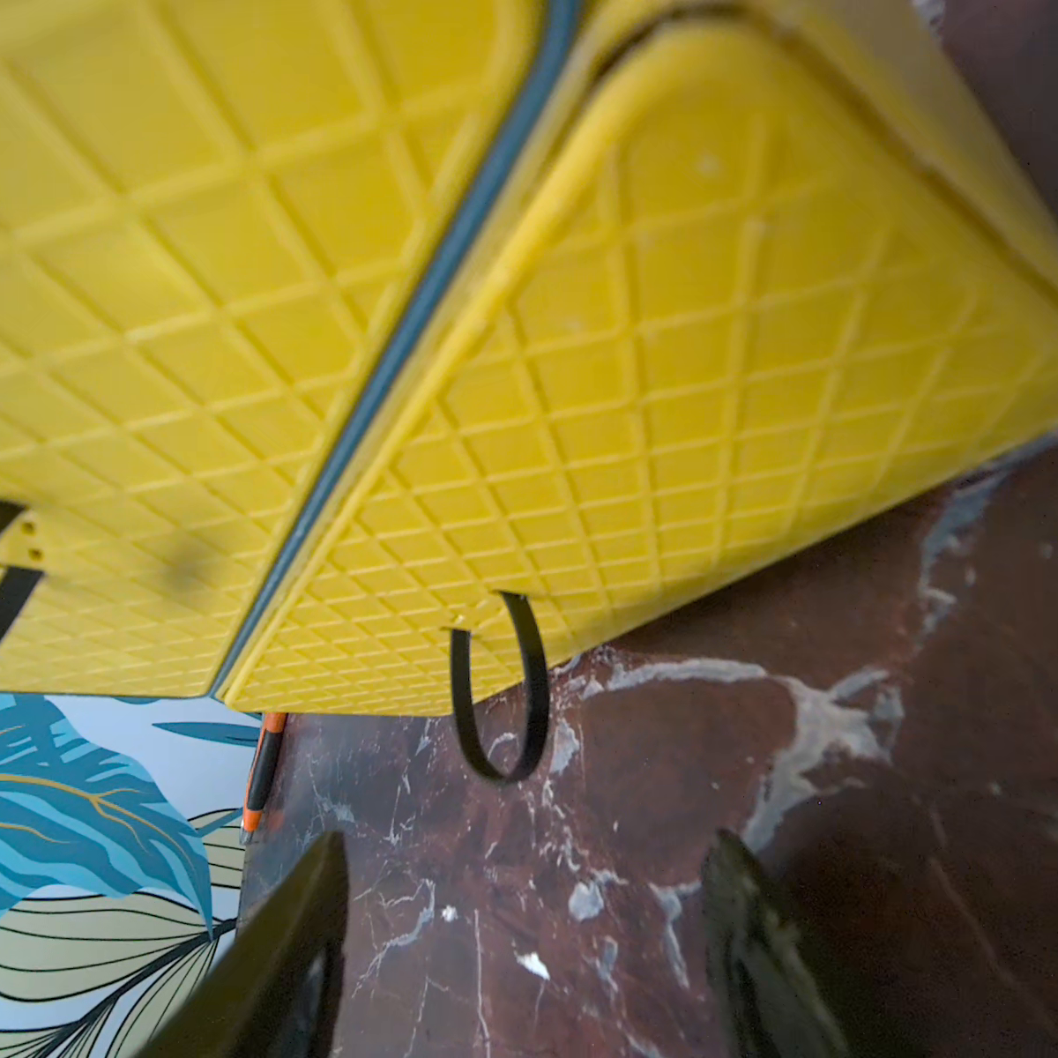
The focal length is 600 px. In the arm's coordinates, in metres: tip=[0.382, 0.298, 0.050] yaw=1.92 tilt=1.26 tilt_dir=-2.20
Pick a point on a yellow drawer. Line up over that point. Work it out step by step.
Yellow drawer: pixel (756, 332)
Going straight down, the gripper lands at: (696, 857)
Gap right in the picture ≈ 0.067 m
Gap up in the picture ≈ 0.043 m
Picture right, in the arm's axes = (cos(yaw), sin(yaw)) = (cos(1.92), sin(1.92)) = (-0.342, 0.940)
Picture up, in the arm's axes = (-sin(yaw), cos(yaw)) = (-0.940, -0.342)
Move = gap right * picture right + gap up * picture up = 0.067 * (-0.342, 0.940) + 0.043 * (-0.940, -0.342) = (-0.063, 0.048) m
Goal = tip + move = (0.382, 0.298) + (-0.063, 0.048) = (0.319, 0.346) m
Distance to move = sqrt((-0.063)^2 + 0.048^2) = 0.079 m
Lined up to begin with (within 0.02 m)? 0.079 >= 0.02, so no
